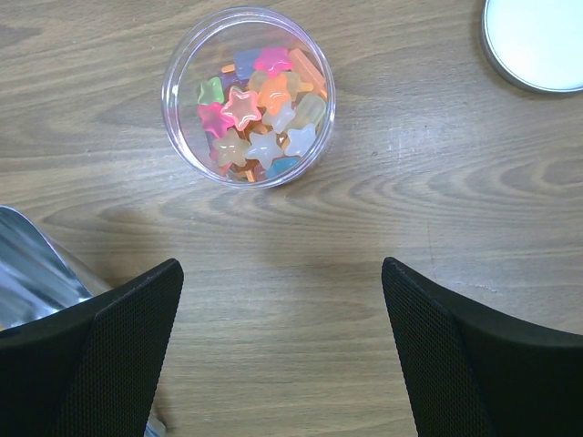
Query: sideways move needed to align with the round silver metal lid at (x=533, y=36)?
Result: 0.141 meters to the right
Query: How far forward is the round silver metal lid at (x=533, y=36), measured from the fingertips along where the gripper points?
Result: 0.125 meters
